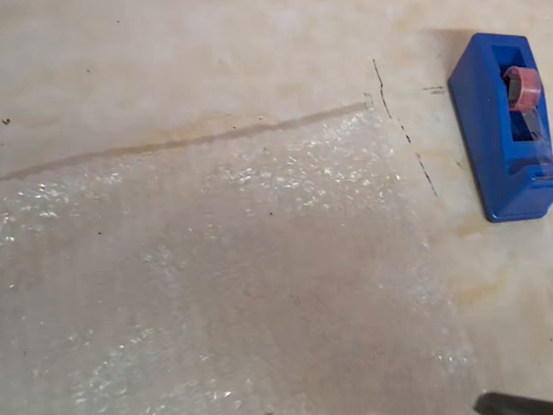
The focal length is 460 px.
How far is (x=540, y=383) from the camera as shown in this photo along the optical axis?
12.61 inches

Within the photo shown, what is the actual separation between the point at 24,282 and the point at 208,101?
0.17 metres

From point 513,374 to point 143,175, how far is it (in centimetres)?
30.6

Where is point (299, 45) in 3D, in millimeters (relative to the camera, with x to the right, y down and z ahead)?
(24, -141, 432)

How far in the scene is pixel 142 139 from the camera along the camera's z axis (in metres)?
0.38

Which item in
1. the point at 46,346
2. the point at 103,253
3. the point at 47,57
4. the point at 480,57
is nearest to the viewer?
the point at 46,346

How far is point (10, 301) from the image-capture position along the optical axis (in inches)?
12.98

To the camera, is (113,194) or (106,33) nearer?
(113,194)

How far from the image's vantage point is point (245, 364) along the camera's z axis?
0.32 meters

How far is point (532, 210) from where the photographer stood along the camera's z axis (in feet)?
1.17

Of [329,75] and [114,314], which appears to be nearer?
[114,314]

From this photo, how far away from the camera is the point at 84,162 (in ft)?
1.21

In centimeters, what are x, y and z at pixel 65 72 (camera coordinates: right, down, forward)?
(-14.7, -9.6, 39.9)

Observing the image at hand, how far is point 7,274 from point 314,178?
0.647 ft

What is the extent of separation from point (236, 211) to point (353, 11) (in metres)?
0.24

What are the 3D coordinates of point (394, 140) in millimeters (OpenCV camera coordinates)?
(105, -56, 398)

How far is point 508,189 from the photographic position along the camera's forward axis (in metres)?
0.34

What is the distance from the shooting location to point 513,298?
1.137 feet

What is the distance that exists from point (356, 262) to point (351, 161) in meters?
0.08

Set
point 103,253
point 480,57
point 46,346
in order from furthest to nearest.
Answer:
point 480,57, point 103,253, point 46,346

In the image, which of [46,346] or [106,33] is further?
[106,33]

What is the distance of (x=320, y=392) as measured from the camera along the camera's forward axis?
0.31 metres

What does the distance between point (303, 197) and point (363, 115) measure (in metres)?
0.10
